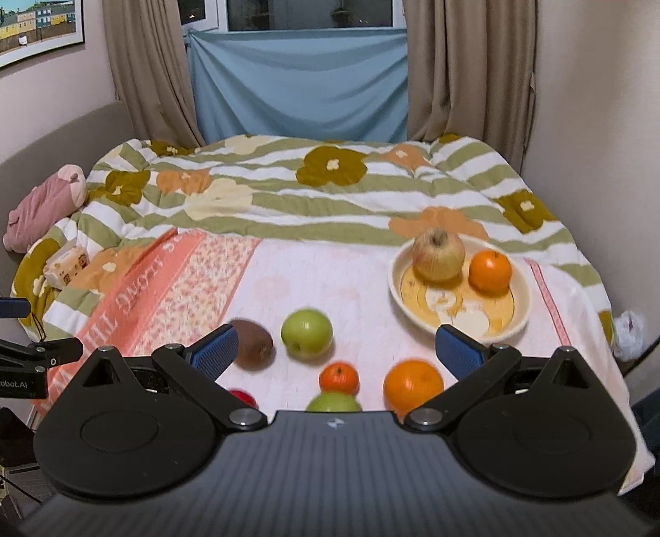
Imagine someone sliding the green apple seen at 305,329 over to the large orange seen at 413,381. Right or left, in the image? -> right
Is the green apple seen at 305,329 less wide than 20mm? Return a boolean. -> false
